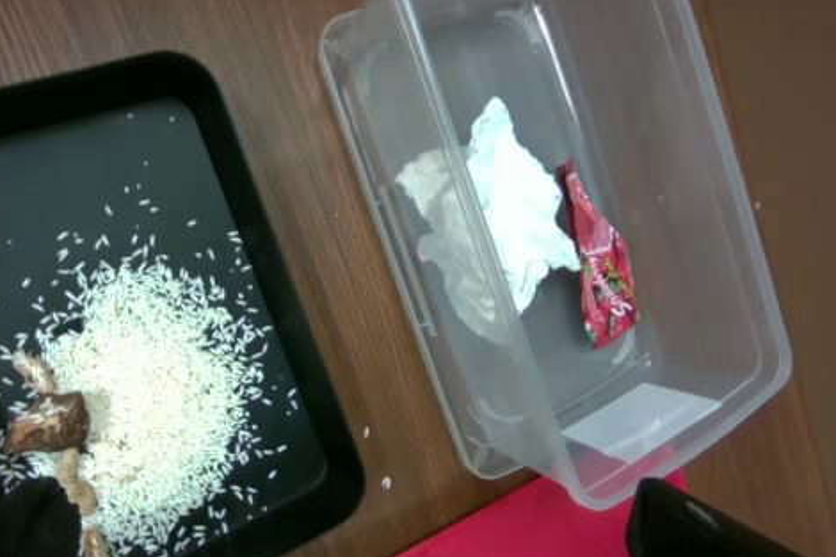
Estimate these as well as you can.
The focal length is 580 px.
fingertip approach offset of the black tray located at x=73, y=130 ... 25.6 cm
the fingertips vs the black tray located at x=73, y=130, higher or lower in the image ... Lower
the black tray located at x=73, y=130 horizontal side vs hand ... Left
